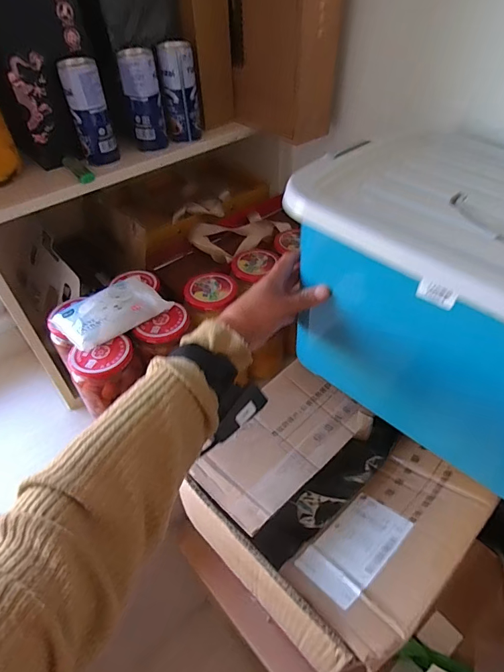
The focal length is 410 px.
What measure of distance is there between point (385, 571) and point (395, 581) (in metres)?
0.014

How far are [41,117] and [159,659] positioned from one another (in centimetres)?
143.7

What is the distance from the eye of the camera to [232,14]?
620 millimetres

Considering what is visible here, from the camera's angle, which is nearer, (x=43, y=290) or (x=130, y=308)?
(x=130, y=308)

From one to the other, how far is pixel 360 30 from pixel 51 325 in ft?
2.042

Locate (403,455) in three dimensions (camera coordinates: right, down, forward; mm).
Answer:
(205, 162, 551)

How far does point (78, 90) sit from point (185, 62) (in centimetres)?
15.9

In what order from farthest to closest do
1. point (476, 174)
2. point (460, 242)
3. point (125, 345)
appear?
point (125, 345) > point (476, 174) > point (460, 242)

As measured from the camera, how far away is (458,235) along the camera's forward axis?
0.373 m

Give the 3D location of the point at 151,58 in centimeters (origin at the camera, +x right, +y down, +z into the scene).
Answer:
(-14.3, -39.6, 58.3)

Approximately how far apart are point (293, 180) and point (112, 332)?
1.031 feet

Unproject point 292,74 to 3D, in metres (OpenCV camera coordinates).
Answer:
(0.059, -0.378, 0.591)

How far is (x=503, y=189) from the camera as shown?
42.6 centimetres

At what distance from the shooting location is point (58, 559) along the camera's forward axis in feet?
0.760

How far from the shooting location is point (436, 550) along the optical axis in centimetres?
43.9

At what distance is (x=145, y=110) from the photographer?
61.5 cm

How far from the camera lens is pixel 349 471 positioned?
1.933 feet

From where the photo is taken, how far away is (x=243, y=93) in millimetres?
688

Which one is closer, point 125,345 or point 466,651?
point 125,345

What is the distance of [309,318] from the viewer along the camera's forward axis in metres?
0.551

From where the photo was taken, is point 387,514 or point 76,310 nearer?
point 387,514

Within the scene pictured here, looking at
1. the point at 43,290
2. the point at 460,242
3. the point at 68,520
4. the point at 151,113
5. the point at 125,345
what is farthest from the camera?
the point at 43,290

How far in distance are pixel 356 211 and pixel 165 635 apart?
1.389 metres
